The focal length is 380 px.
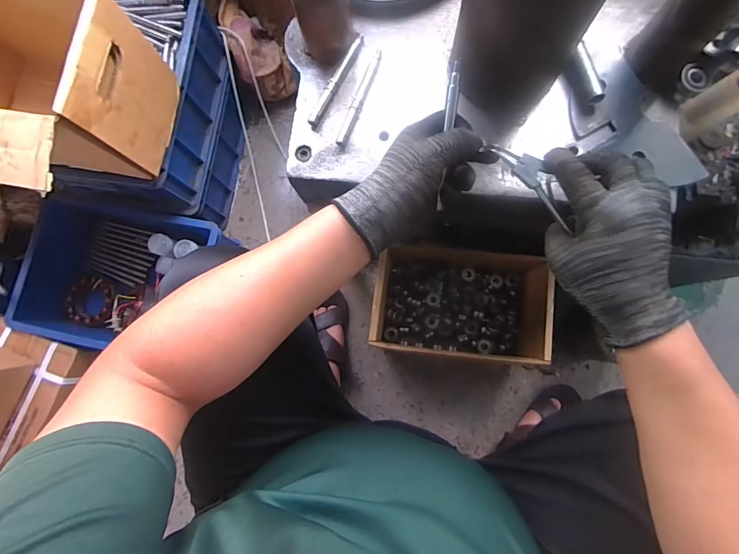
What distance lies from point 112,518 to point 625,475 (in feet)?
1.469

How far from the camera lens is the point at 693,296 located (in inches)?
34.23

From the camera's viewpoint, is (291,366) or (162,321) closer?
(162,321)

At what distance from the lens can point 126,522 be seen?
0.757 ft

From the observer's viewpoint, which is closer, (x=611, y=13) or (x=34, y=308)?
(x=611, y=13)

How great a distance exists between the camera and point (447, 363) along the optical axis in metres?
0.861

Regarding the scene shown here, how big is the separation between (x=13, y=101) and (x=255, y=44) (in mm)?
471

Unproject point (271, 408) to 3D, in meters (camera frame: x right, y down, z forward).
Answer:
(-0.120, 0.161, 0.469)

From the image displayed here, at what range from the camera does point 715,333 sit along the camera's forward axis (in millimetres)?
874

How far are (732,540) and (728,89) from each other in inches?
19.11

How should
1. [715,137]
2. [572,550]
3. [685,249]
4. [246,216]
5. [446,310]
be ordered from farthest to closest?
[246,216], [446,310], [685,249], [715,137], [572,550]

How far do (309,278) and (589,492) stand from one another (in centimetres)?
36.8

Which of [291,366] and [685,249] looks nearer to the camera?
[291,366]

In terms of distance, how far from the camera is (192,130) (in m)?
0.778

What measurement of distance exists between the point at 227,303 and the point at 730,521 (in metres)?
0.415

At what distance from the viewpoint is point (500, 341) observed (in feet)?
2.610

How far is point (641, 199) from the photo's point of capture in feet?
1.008

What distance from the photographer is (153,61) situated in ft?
1.984

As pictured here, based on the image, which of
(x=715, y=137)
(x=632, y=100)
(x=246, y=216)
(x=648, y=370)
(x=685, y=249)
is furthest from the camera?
(x=246, y=216)

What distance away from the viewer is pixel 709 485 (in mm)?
284

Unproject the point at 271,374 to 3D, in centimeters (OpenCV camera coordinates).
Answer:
(-12.2, 12.0, 47.5)

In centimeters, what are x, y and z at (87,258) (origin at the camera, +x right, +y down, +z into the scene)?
(-68.8, -4.4, 93.8)

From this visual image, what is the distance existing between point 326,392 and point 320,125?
13.50 inches
